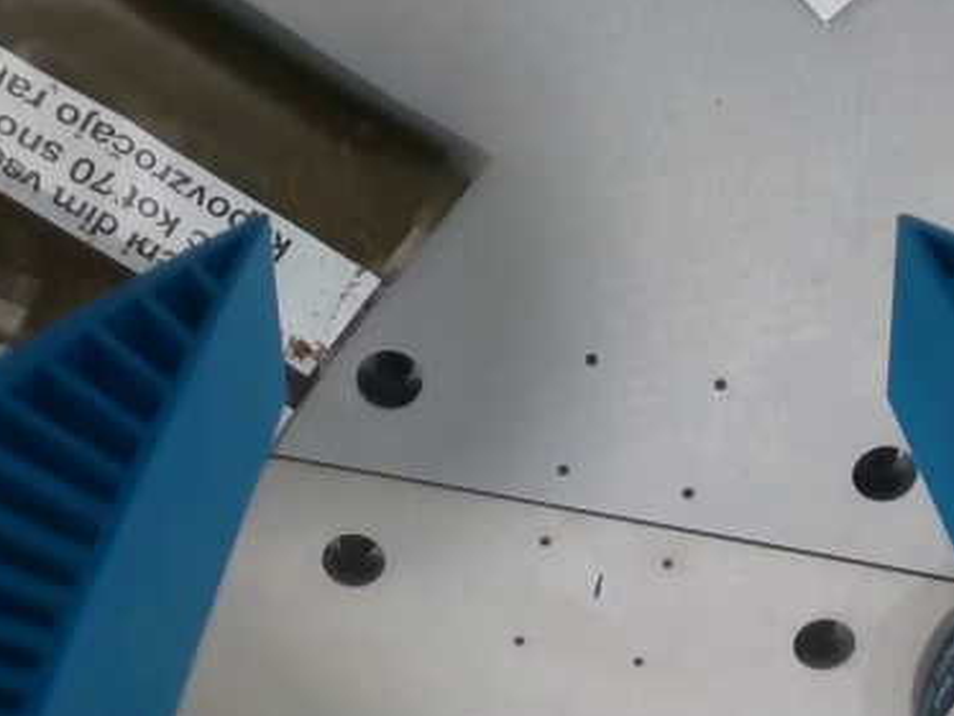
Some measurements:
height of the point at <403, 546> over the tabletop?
0 cm
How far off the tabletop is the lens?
37 cm
